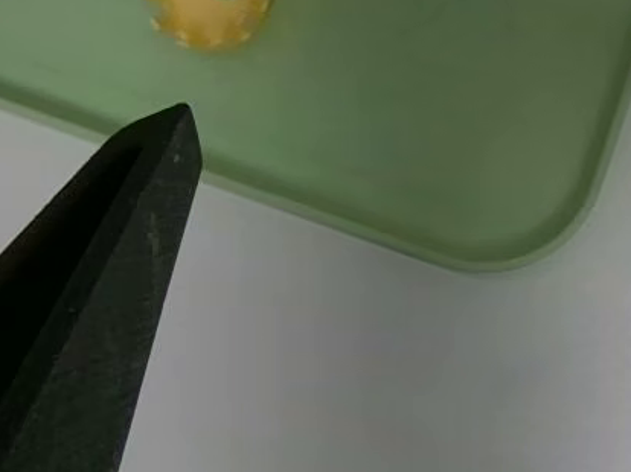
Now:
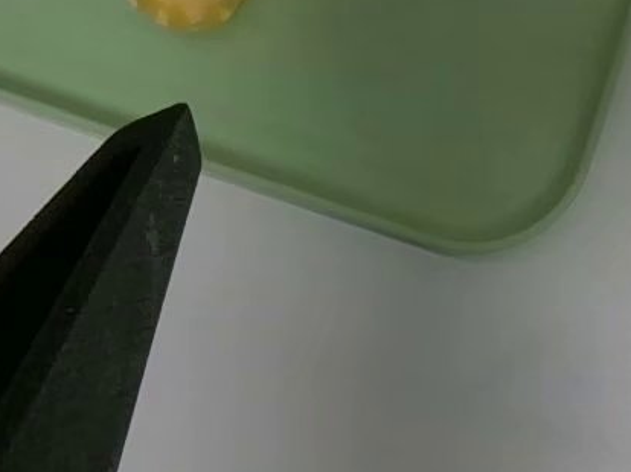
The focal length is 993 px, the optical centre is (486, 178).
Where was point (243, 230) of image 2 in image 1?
[255, 243]
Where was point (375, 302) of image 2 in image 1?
[389, 317]
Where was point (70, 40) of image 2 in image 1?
[90, 56]
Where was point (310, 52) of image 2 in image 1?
[326, 72]
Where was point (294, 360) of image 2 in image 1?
[310, 372]
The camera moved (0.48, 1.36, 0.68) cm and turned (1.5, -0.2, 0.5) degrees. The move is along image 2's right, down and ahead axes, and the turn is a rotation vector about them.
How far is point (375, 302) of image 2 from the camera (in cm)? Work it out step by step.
In image 1: (389, 317)
Lens distortion: small
With the camera's turn undone = (389, 317) rotated by (-1.5, 0.2, -0.5) degrees = (393, 344)
Shift in y = 344 − 302 = 42 px
Pixels from centre = 344 − 178 = 166 px
Depth = (focal length × move down − pixels from centre × move ahead) ÷ shift = (993 × 1.36 − 166 × 0.68) ÷ 42 = (1350.48 − 112.88) ÷ 42 = 1237.6 ÷ 42 = 29.5 cm
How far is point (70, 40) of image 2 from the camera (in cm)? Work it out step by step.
In image 1: (90, 56)
Lens distortion: small
With the camera's turn undone = (90, 56) rotated by (-1.5, 0.2, -0.5) degrees = (94, 86)
Shift in y = 86 − 40 = 46 px
Pixels from centre = 86 − 178 = -92 px
Depth = (focal length × move down − pixels from centre × move ahead) ÷ shift = (993 × 1.36 − (-92) × 0.68) ÷ 46 = (1350.48 − (-62.56)) ÷ 46 = 1413.04 ÷ 46 = 30.7 cm
